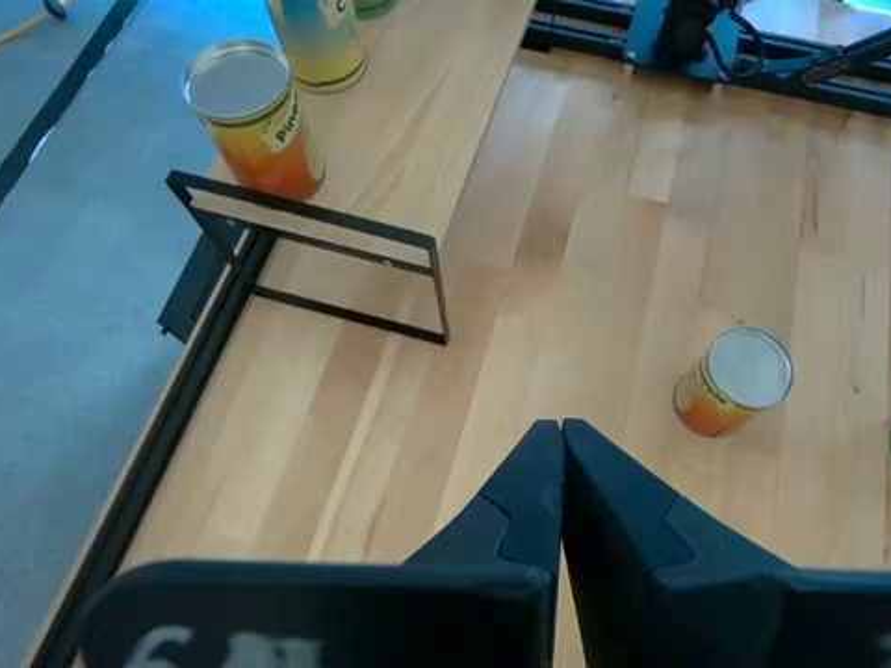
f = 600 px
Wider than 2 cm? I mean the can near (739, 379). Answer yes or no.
yes
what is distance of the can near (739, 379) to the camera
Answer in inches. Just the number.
18.3
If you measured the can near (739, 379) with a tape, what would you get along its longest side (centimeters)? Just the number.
10.7
